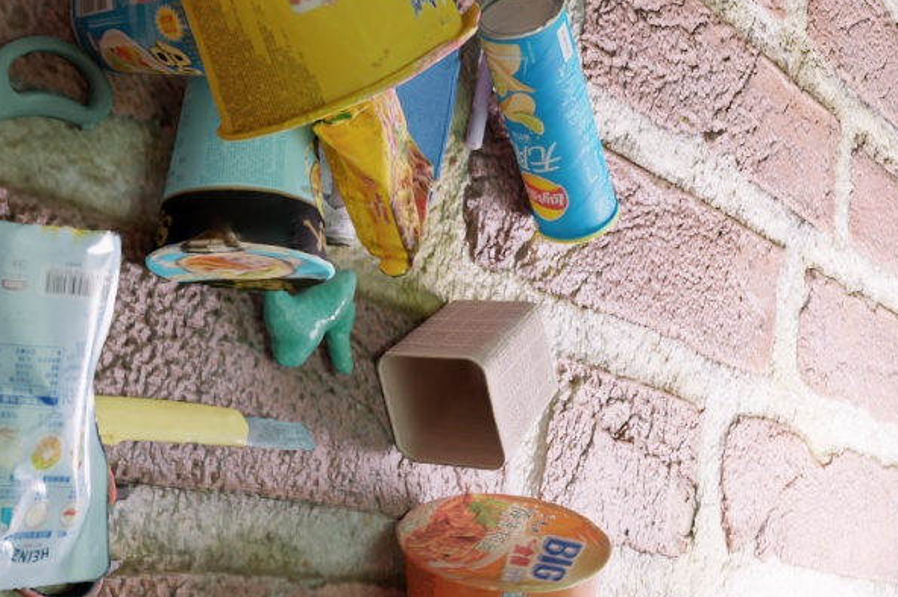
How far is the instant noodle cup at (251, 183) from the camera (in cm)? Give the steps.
Edges: (204, 78), (204, 283)
Real size across the line of sight ≈ 12.3 cm
Size in pixels = 283 - 78 = 205 px
Focal length ≈ 1390 px
Distance = focal length × real size / size in pixels = 1390 × 12.3 / 205 = 83.4 cm
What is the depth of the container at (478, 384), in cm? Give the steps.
Edges: (380, 384), (556, 384)
Real size across the line of sight ≈ 13.0 cm
Size in pixels = 556 - 380 = 176 px
Distance = focal length × real size / size in pixels = 1390 × 13.0 / 176 = 102.7 cm
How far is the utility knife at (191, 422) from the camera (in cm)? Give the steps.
Edges: (96, 419), (305, 426)
Real size across the line of sight ≈ 12.8 cm
Size in pixels = √((305 - 96)² + (426 - 419)²) = 209 px
Distance = focal length × real size / size in pixels = 1390 × 12.8 / 209 = 85.1 cm
